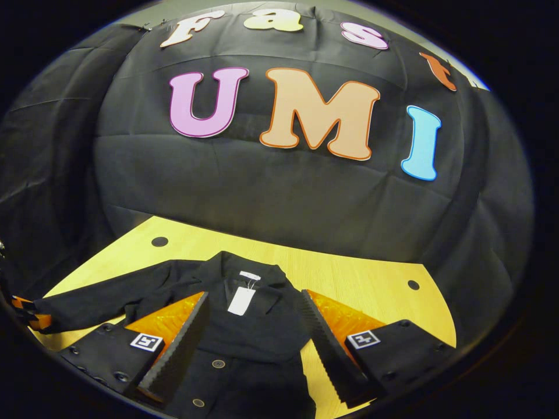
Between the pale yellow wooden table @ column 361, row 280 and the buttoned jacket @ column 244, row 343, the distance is 40.7 cm.
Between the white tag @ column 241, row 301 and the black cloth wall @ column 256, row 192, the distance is 39.9 cm.
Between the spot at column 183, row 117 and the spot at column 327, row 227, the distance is 67.3 cm.
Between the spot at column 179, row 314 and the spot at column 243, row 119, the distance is 60.7 cm.
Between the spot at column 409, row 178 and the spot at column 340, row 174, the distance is 25.9 cm.
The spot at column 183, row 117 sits 54.3 cm from the camera.
